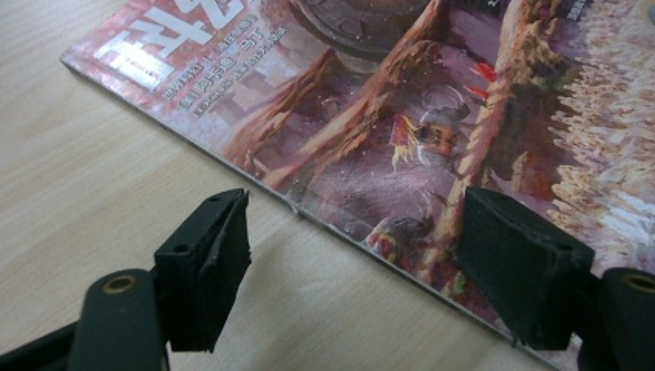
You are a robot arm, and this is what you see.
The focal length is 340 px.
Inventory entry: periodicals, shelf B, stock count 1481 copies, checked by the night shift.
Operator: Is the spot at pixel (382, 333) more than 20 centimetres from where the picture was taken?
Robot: No
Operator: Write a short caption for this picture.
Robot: Gripper reaching for a magazine's edge
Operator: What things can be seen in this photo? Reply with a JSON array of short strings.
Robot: ["magazine", "wooden table", "black gripper fingers"]
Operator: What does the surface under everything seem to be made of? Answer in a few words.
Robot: Light wood or wood laminate
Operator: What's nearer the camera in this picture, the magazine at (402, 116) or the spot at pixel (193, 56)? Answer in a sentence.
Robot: Out of the magazine at (402, 116) and the spot at pixel (193, 56), closest to the camera is the magazine at (402, 116).
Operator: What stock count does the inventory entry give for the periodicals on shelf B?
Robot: 1481 copies
